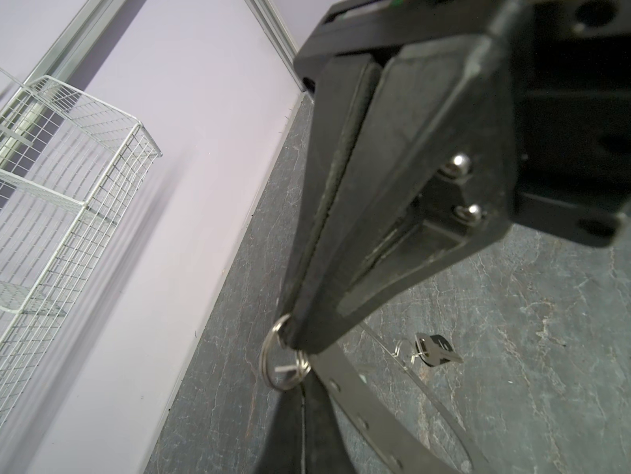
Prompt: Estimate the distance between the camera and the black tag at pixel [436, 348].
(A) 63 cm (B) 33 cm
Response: B

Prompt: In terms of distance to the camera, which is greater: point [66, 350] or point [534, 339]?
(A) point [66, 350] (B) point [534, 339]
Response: A

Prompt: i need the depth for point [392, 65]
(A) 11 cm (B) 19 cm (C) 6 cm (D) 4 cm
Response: C

